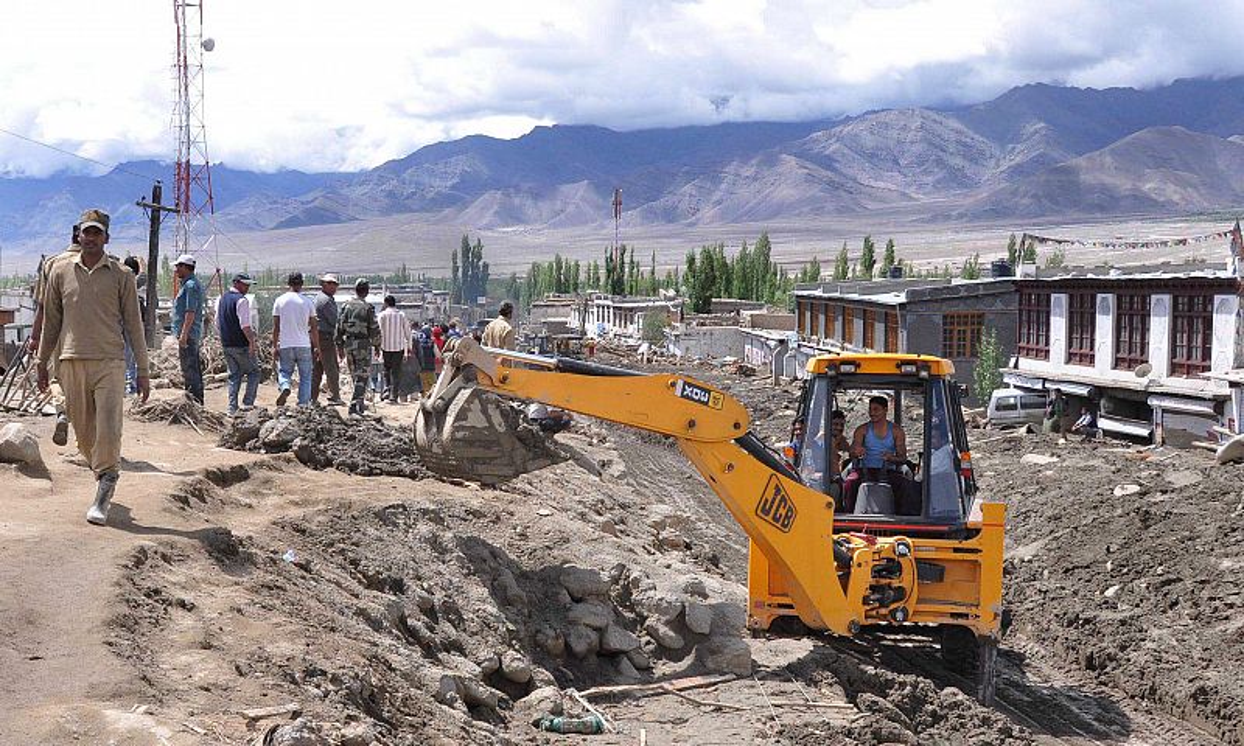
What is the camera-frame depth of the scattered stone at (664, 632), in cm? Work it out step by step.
Edges: (645, 620), (681, 649)
Physical size across the line of sight ~ 35.6 cm
Apparent size = sqrt((681 - 645)**2 + (649 - 620)**2) = 46 px
Focal length ~ 1480 px
Distance from the camera = focal length * physical size / apparent size = 1480 * 35.6 / 46 = 1145.4 cm
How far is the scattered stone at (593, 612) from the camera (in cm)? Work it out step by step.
Edges: (569, 607), (613, 619)
Physical size across the line of sight ~ 35.2 cm
Apparent size = sqrt((613 - 569)**2 + (619 - 607)**2) = 46 px
Distance from the camera = focal length * physical size / apparent size = 1480 * 35.2 / 46 = 1132.5 cm
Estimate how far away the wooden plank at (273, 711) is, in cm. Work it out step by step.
Edges: (241, 716), (300, 708)
Physical size across the line of sight ~ 28.0 cm
Apparent size = sqrt((300 - 241)**2 + (716 - 708)**2) = 60 px
Distance from the camera = focal length * physical size / apparent size = 1480 * 28.0 / 60 = 690.7 cm
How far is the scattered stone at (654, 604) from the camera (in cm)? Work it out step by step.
Edges: (632, 599), (682, 610)
Physical size across the line of sight ~ 40.3 cm
Apparent size = sqrt((682 - 632)**2 + (610 - 599)**2) = 51 px
Distance from the camera = focal length * physical size / apparent size = 1480 * 40.3 / 51 = 1169.5 cm
